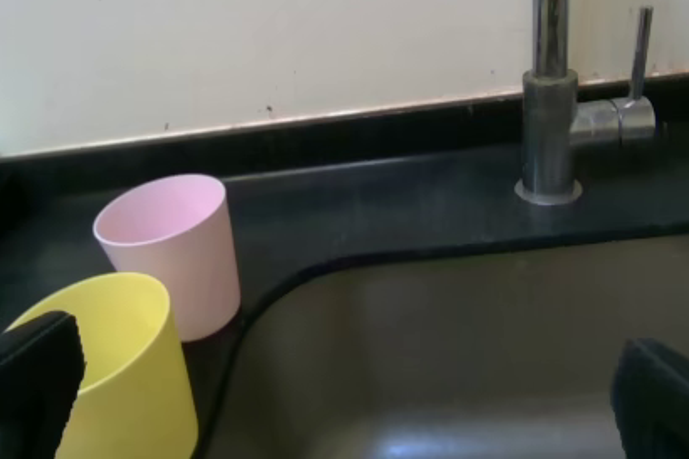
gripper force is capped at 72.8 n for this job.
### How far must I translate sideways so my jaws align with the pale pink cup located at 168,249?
10.2 cm left

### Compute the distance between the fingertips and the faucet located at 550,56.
approx. 32.2 cm

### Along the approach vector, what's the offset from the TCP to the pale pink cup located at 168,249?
approx. 17.4 cm

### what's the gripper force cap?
72.8 n

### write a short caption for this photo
two pastel cups sit on a dark counter beside a metal sink.

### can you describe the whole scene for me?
a yellow cup and a pink cup stand on a black counter to the left of a metal sink. a silver faucet with a side lever is behind the sink, against a pale wall. dark gripper fingers show at the left and right edges.

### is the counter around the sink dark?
yes, it's black

